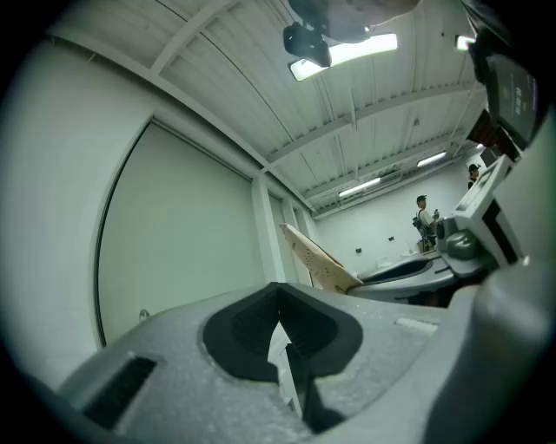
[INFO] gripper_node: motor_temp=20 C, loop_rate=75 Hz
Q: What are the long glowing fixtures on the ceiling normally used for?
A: They are normally used to light up the room.
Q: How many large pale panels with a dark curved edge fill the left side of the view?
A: There is one large pale panel on the left.
Q: what depth is the point at column 317, row 256 at
A: 0.16 meters.
Q: What's the depth to point column 256, row 238?
A: 1.66 meters.
Q: What is the depth value of point column 354, row 187?
A: 3.00 meters.
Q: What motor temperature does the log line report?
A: The log line reports a motor temperature of 20 C.
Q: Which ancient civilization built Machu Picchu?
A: Machu Picchu was built by the Inca.
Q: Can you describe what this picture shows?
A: A fisheye view from a gripper shows a white room with a beamed ceiling and bright lights, a dark-edged pale panel on the left, and people with equipment in the background on the right.
